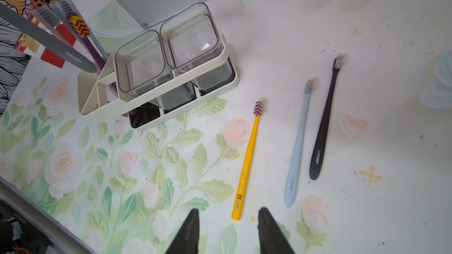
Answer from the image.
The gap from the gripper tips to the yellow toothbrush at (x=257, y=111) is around 206 millimetres.
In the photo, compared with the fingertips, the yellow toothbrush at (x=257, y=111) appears higher.
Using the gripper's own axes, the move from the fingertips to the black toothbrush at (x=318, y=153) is 132 millimetres right, 74 millimetres down and 147 millimetres forward.
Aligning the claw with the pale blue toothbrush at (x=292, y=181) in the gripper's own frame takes 94 millimetres right and 110 millimetres down.
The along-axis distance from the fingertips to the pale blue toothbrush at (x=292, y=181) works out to 130 millimetres.
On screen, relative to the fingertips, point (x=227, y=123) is higher.
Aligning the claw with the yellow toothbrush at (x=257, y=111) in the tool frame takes 46 millimetres right and 35 millimetres down.
